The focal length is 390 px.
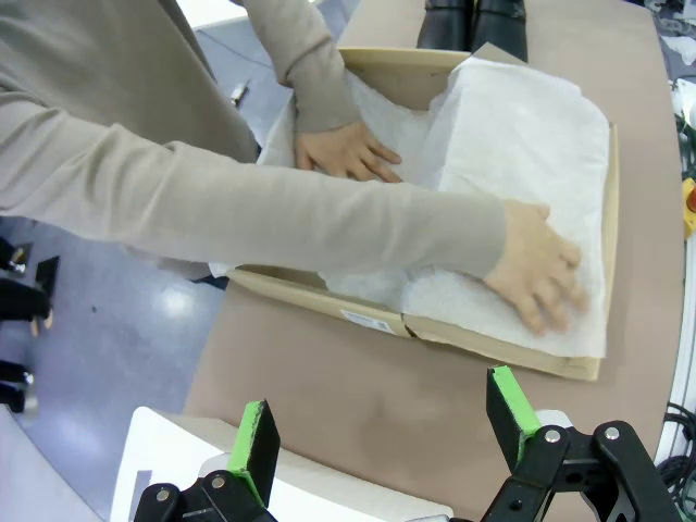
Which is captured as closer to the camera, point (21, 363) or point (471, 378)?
point (471, 378)

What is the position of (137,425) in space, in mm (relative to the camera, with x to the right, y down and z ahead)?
(-224, 168, 356)

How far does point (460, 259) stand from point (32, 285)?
3.17 metres

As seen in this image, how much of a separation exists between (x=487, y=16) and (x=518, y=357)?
1.585 ft

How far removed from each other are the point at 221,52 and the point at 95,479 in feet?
8.78

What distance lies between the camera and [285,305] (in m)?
0.52

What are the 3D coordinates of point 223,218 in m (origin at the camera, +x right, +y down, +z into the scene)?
(-0.094, -0.037, 0.288)

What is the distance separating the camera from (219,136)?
571mm

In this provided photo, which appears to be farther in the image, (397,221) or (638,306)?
(638,306)

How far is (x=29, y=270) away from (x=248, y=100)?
217.6cm

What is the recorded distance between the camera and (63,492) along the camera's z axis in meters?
1.73

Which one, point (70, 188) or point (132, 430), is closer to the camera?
point (70, 188)

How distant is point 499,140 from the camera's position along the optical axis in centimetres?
39.7

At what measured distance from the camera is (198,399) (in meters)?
0.51

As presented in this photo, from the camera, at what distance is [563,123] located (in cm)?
40.4

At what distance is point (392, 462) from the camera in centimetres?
41.6

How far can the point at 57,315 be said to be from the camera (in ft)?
6.86
